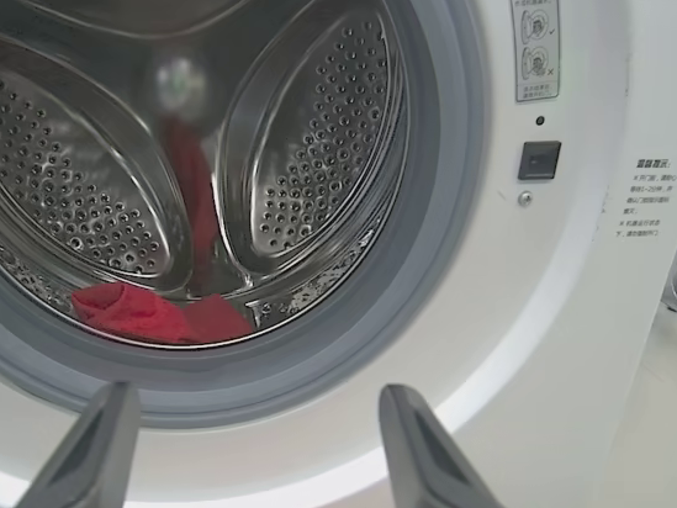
Camera distance of point (21, 381)?
(A) 508mm (B) 315mm (C) 195mm

B

Measured from the camera, is point (4, 289) farther than point (56, 138)?
(A) No (B) Yes

A

What is the distance between the camera and point (270, 52)?
(A) 307mm (B) 155mm (C) 1204mm (D) 608mm

D

I wonder if point (169, 40) is further away from the camera than point (27, 421).
(A) No (B) Yes

B

I'd like to know the distance between point (21, 381) and point (27, 421).
(A) 29mm (B) 3mm (C) 7mm (D) 14mm

A

Estimate the real-world distance between point (270, 52) and point (56, 138).
(A) 508mm (B) 1086mm (C) 238mm (D) 111mm

C

Given 200mm, is point (343, 344) nearer the camera than that?
(A) Yes (B) No

B

Find the real distance, not the image one, between point (169, 40) and point (343, 344).
(A) 685mm (B) 396mm

B

